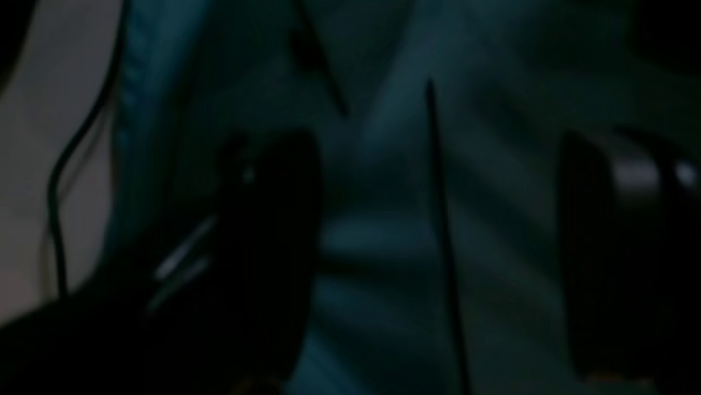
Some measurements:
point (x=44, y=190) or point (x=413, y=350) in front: Point (x=413, y=350)
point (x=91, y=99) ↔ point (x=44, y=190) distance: 0.042 metres
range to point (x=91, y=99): 0.268 metres
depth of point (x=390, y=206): 0.234 metres
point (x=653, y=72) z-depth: 0.226 metres
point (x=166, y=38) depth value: 0.248 metres
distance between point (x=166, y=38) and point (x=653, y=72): 0.196 metres
